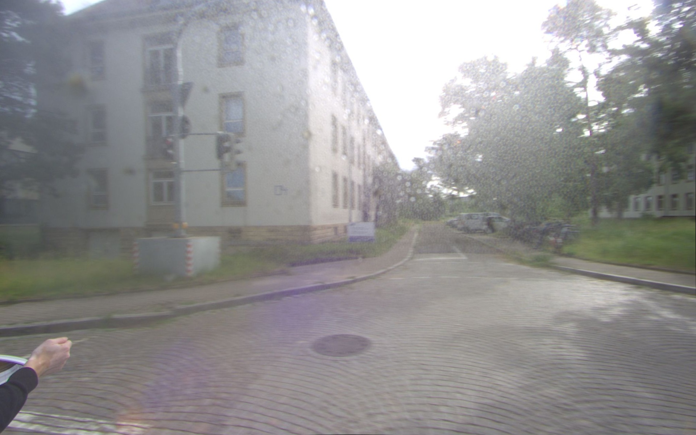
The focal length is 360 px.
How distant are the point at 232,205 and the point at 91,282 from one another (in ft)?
36.9

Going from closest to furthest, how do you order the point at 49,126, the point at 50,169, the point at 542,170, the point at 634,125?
the point at 634,125 → the point at 49,126 → the point at 50,169 → the point at 542,170

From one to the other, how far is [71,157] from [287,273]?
1465 centimetres

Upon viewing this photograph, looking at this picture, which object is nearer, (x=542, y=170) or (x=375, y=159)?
(x=542, y=170)

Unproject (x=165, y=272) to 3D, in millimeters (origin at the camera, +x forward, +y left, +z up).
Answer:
(8278, 4252, -1068)

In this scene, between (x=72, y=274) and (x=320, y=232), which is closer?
(x=72, y=274)

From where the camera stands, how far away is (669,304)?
243 inches

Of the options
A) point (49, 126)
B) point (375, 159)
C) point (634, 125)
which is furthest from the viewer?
point (375, 159)

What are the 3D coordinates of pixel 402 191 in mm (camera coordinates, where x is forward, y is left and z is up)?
(35062, -5363, 3098)

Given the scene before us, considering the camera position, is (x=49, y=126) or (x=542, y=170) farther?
(x=542, y=170)

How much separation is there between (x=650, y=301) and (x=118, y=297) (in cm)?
1004

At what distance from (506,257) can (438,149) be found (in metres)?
12.9

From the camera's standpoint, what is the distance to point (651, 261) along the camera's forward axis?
10.1m

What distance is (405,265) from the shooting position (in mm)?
11976

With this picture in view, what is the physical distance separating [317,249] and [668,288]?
11.0 metres

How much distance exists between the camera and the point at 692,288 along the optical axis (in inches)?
285

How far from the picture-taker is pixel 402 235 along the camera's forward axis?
29.0 meters

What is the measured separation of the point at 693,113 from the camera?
8.00m

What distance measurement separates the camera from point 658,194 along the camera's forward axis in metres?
53.0

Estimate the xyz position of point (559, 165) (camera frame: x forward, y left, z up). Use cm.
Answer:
(2499, -1480, 399)

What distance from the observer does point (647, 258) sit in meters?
10.3

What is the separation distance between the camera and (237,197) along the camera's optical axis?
21.8 m

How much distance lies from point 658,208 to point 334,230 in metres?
56.3
